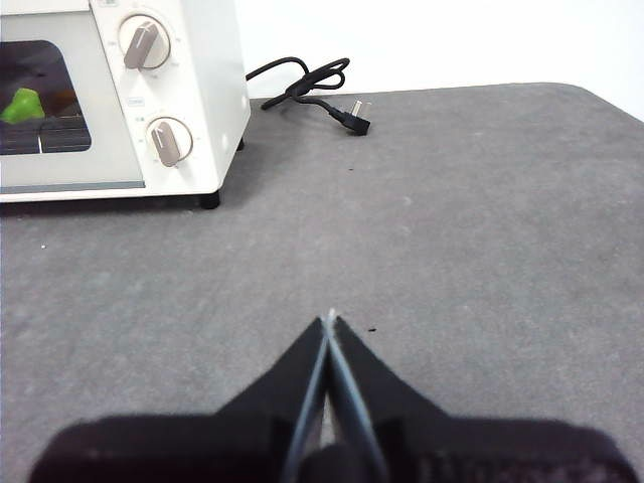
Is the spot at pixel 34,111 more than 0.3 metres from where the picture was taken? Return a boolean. true
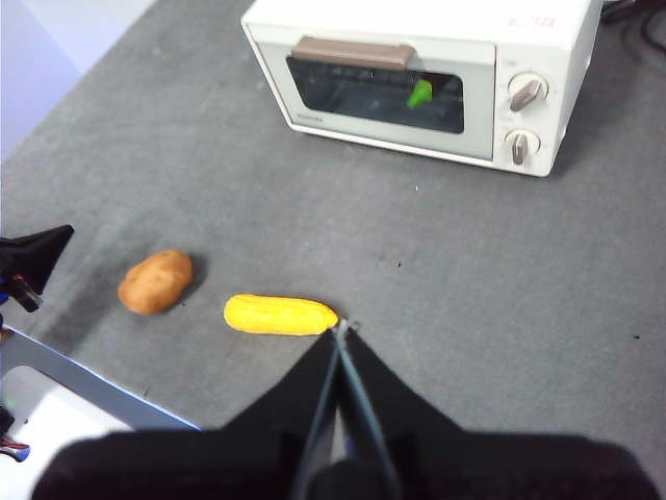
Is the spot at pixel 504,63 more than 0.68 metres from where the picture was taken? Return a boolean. false
